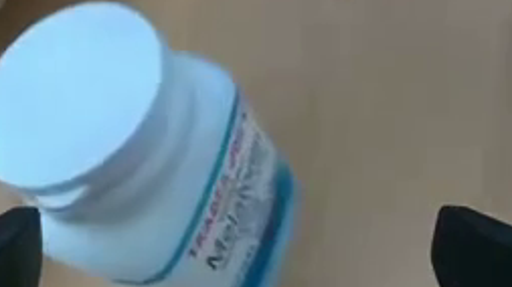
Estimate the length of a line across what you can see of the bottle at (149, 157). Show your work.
Actual span: about 4.7 cm
Endpoints: (76, 267), (212, 64)
Span in pixels = sqrt((212 - 76)^2 + (267 - 64)^2) = 244 px
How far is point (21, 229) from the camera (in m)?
0.097
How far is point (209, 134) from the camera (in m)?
0.122
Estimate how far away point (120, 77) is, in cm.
11.4
